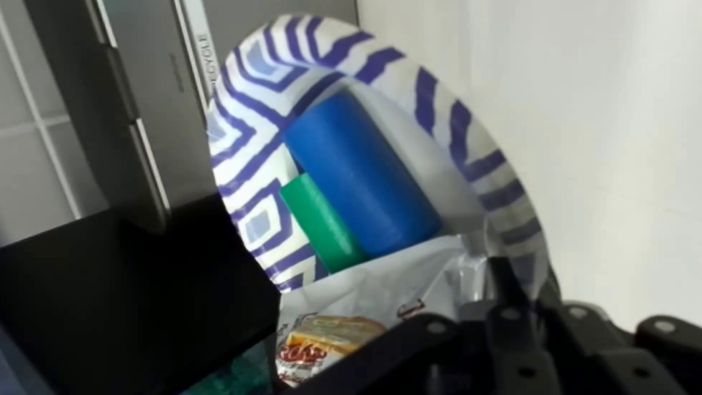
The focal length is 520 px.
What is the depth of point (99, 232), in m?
0.409
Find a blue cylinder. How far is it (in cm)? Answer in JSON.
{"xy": [337, 144], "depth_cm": 18.3}
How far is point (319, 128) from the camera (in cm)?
18.3
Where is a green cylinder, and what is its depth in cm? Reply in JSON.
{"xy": [334, 244], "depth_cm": 21.2}
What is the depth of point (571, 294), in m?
0.440
